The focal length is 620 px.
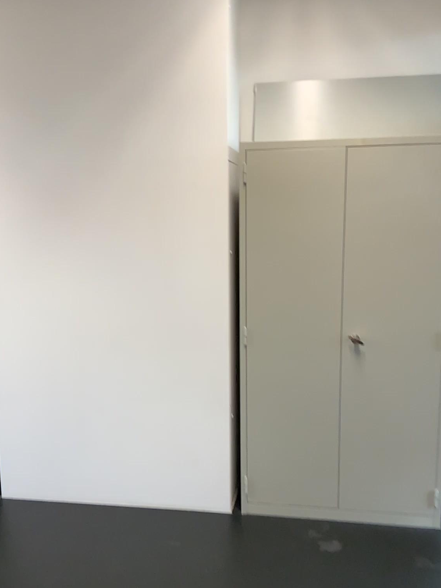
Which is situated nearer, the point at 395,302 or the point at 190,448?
the point at 395,302

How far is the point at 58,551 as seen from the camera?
2884 millimetres

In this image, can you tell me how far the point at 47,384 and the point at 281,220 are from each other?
152 centimetres

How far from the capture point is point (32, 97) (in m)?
3.13

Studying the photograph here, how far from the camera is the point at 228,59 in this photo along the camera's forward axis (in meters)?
2.99

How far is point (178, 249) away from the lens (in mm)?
3123

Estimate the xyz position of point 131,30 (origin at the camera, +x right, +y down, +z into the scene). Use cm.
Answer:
(-42, -126, 301)

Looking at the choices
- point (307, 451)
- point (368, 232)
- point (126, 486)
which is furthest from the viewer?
point (126, 486)

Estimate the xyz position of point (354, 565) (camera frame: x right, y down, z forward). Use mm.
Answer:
(600, 1217, 2757)

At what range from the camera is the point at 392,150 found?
287cm

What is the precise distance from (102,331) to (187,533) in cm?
111

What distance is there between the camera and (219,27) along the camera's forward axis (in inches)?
116

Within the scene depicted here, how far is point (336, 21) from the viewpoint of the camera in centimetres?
333

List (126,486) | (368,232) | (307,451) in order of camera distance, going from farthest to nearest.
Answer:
1. (126,486)
2. (307,451)
3. (368,232)

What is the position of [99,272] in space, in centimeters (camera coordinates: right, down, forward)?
(-62, -11, 321)

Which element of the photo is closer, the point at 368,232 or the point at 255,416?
the point at 368,232

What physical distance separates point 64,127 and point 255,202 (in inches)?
40.5

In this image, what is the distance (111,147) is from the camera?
3.10 m

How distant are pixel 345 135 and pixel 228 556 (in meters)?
2.17

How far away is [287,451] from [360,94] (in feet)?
6.24

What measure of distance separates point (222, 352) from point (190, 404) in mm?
332

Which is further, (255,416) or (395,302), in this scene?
(255,416)

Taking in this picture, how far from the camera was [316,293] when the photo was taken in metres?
3.02
